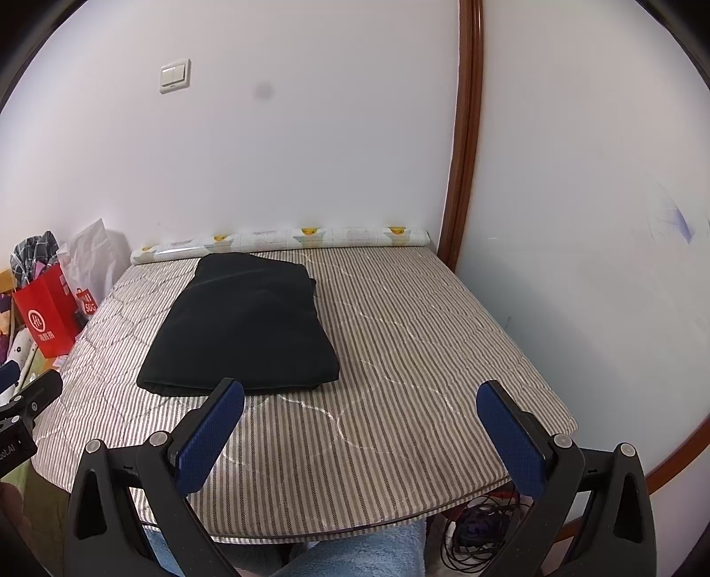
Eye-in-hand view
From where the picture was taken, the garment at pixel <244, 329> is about 36.1 centimeters away.
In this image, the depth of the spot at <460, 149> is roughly 67.7 centimeters.
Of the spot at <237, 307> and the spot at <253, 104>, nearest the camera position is the spot at <237, 307>.
